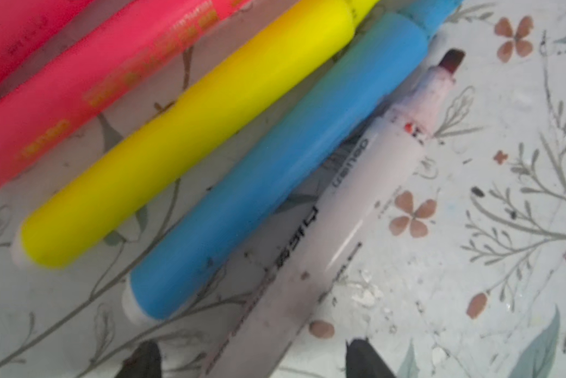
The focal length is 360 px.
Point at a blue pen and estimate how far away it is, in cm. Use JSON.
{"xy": [384, 56], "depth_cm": 8.9}
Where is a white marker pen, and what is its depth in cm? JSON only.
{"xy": [384, 159], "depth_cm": 9.5}
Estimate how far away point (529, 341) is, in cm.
11.8
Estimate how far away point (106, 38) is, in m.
0.084
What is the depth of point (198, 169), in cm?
10.2
